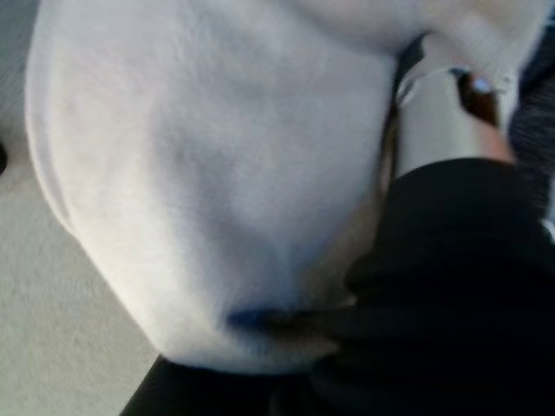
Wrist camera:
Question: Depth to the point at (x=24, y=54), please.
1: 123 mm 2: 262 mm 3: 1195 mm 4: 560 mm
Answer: 2

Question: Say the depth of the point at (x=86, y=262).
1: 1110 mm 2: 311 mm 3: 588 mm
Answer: 2

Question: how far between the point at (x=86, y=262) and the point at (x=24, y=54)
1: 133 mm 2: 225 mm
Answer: 2

